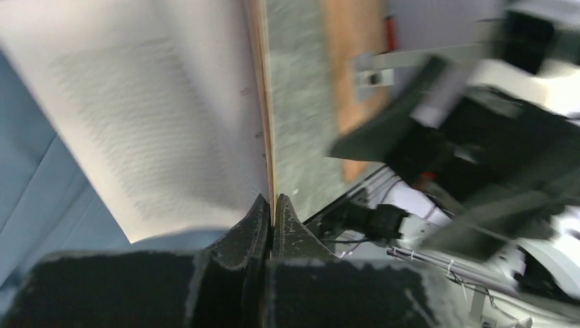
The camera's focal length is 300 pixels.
### How far away does the spot at pixel <358, 121> sit from the point where this was shot in cm?
67.6

### How much farther than the spot at pixel <431, 197> is the spot at pixel <323, 135> from the camera in cm?
36.2

### Find which of the spot at pixel <308, 180> and the spot at pixel <452, 139> lies farther from the camera.
spot at pixel <308, 180>

### Which of the spot at pixel <113, 86> or the spot at pixel <546, 39> is the shorter distance from the camera?
spot at pixel <546, 39>

### The spot at pixel <452, 139> from the spot at pixel <323, 135>, distance in cm?
37.6

